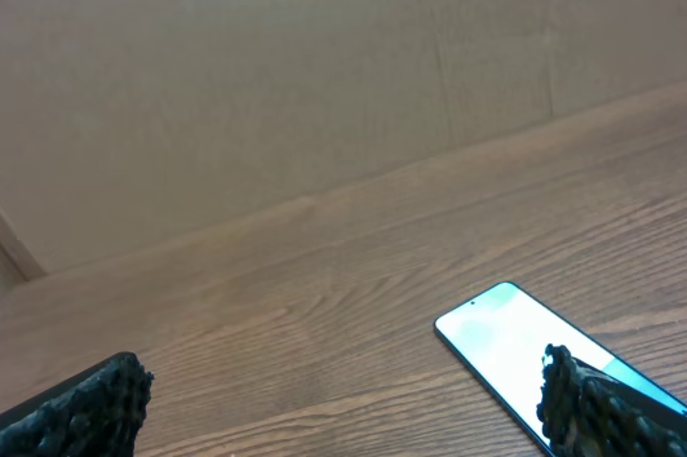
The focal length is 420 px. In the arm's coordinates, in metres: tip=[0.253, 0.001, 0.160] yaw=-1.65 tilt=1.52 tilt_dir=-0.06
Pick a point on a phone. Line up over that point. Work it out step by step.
Phone: pixel (497, 329)
Going straight down, the gripper lands: below the image
Error right in the image ≈ 0.067 m
Error up in the image ≈ 0.161 m
Image right, in the arm's axes = (cos(yaw), sin(yaw)) = (cos(-1.65), sin(-1.65)) = (-0.079, -0.997)
Image up, in the arm's axes = (-sin(yaw), cos(yaw)) = (0.997, -0.079)
Move = error right × image right + error up × image up = 0.067 × (-0.079, -0.997) + 0.161 × (0.997, -0.079) = (0.155, -0.080) m
New position = tip + move = (0.253, 0.001) + (0.155, -0.080) = (0.408, -0.079) m
Length of the move = √(0.155² + (-0.080)²) = 0.174 m
Lined up before moving (within 0.02 m)? 0.174 ≥ 0.02, so no
